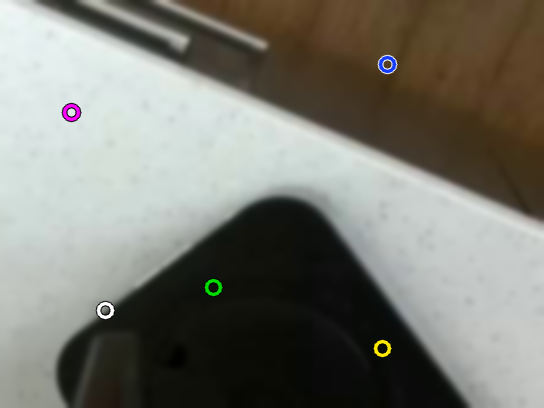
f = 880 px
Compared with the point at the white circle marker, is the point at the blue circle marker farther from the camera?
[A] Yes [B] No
[A] Yes
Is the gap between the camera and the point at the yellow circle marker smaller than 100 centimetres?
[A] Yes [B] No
[A] Yes
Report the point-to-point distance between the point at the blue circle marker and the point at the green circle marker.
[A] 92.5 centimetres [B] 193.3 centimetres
[A] 92.5 centimetres
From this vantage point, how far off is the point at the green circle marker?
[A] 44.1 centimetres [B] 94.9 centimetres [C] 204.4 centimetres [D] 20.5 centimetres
[A] 44.1 centimetres
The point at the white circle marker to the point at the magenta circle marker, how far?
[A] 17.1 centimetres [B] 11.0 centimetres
[B] 11.0 centimetres
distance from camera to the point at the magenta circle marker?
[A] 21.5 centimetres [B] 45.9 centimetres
[B] 45.9 centimetres
